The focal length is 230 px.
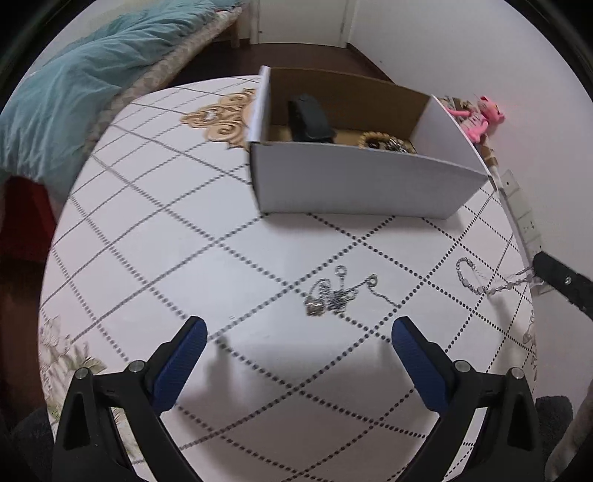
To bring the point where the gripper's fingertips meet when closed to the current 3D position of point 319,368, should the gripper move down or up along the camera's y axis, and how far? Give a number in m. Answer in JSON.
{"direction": "down", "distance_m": 0.039}

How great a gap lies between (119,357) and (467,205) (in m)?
0.360

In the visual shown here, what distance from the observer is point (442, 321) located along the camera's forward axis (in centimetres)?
14.8

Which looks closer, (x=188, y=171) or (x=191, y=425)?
(x=191, y=425)

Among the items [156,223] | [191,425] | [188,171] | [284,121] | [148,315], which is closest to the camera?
[191,425]

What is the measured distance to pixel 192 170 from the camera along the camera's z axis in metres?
0.185

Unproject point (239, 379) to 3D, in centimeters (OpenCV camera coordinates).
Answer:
(-3.6, 8.0, 12.4)

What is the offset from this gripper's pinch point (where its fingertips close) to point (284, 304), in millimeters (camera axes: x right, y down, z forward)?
(-9, -1, 15)

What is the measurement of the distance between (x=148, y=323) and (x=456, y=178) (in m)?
0.245

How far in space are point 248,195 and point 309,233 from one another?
0.059 meters

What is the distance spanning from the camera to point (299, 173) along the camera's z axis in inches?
5.19

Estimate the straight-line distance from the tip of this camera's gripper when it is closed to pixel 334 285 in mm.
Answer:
36

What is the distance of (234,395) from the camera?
0.390 feet

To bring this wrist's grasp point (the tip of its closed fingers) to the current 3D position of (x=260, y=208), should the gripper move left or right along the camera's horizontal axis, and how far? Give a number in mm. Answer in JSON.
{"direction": "left", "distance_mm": 28}

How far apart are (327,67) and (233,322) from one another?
1.767m

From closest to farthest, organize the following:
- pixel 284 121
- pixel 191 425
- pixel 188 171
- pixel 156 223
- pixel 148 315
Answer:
pixel 191 425 → pixel 148 315 → pixel 156 223 → pixel 188 171 → pixel 284 121

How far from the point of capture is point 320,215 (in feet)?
0.575

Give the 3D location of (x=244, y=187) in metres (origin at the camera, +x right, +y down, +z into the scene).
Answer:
(-0.045, -0.054, 0.181)

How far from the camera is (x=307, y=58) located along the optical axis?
129.3 cm

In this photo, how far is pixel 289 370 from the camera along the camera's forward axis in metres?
0.129

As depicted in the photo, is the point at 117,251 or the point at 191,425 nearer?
the point at 191,425

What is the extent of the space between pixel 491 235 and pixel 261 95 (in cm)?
26.8

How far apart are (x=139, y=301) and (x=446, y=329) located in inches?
9.27

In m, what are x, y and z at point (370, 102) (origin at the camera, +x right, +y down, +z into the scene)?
(0.075, -0.154, 0.189)

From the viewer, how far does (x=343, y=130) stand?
0.220m

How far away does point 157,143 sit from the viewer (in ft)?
0.654

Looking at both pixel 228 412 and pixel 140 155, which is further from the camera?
pixel 140 155
